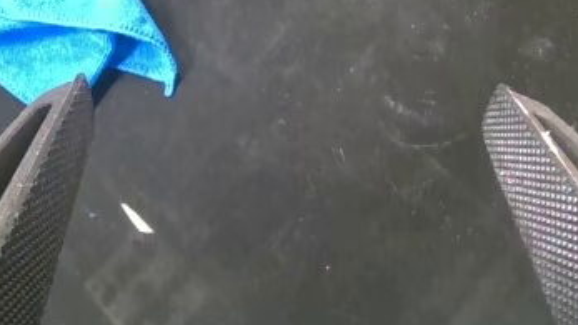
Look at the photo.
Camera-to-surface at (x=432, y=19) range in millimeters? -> 256mm.
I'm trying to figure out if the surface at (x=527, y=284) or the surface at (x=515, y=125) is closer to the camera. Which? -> The surface at (x=515, y=125).
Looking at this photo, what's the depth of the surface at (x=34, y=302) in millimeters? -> 92mm.
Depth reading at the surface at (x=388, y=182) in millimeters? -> 248mm.
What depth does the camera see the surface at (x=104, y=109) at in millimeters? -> 280mm.
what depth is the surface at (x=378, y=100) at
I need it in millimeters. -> 255mm.
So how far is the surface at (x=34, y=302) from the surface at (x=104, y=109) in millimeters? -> 202mm.
